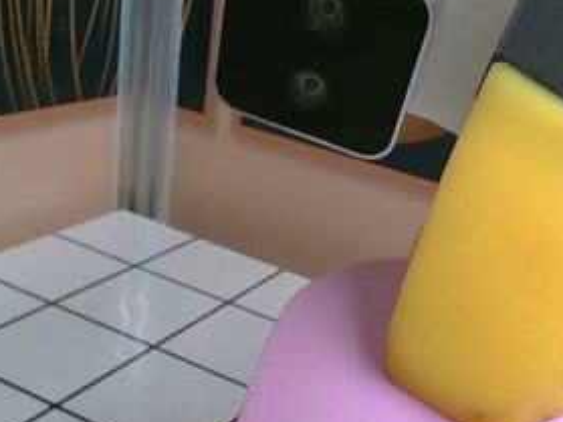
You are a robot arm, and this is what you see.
Between the spot at pixel (206, 311) and the spot at pixel (77, 233), the nearer to the camera turns out to be the spot at pixel (206, 311).
In terms of distance to the camera, between the spot at pixel (348, 132) and the spot at pixel (148, 124) the larger belongs to the spot at pixel (148, 124).
Looking at the spot at pixel (257, 287) and the spot at pixel (188, 103), what sits nearer the lens is the spot at pixel (257, 287).
The spot at pixel (21, 186) appears at a camera distance of 77.0 centimeters.
The straight-line distance between the spot at pixel (148, 124) and the spot at pixel (188, 103) is 4.7 centimeters.
The Euclidean distance from the spot at pixel (77, 233) to the spot at pixel (348, 132) measures 66.0 centimeters.
